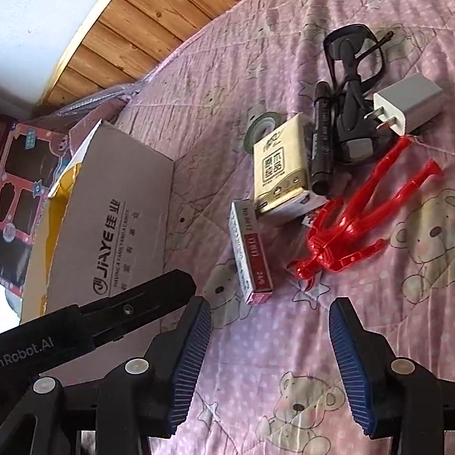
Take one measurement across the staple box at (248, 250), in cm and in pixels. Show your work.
Actual size ≈ 7.5 cm
Opposite edges: (237, 199), (260, 301)
Apparent size = √((260 − 237)² + (301 − 199)²) = 105 px
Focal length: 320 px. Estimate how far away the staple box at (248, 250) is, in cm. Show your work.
Distance = focal length × actual size / apparent size = 320 × 7.5 / 105 = 22.9 cm
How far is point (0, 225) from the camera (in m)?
0.71
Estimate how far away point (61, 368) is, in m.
0.21
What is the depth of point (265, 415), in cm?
19.7
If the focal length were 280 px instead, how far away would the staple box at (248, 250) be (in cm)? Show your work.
Distance = focal length × actual size / apparent size = 280 × 7.5 / 105 = 20.0 cm
